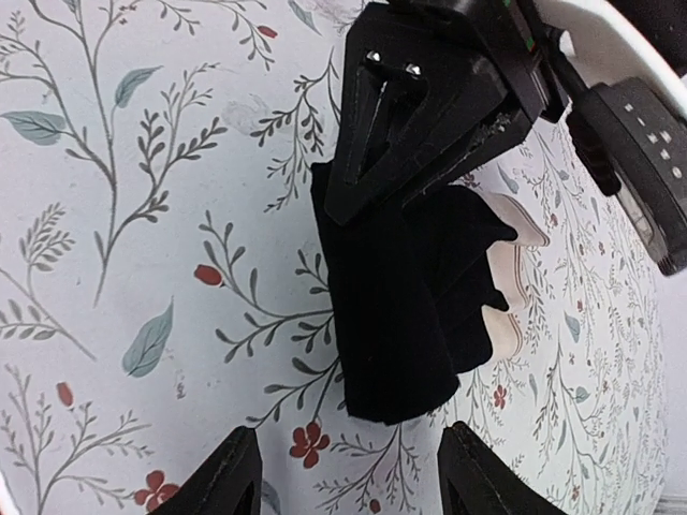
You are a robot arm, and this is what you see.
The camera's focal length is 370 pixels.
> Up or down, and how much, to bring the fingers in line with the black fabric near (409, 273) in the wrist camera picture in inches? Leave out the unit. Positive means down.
-1.0
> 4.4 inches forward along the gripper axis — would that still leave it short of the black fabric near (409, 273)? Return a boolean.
False
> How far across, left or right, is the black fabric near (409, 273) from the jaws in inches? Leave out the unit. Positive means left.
-0.9
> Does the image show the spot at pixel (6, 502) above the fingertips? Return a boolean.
False
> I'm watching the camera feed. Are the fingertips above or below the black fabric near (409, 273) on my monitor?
Below
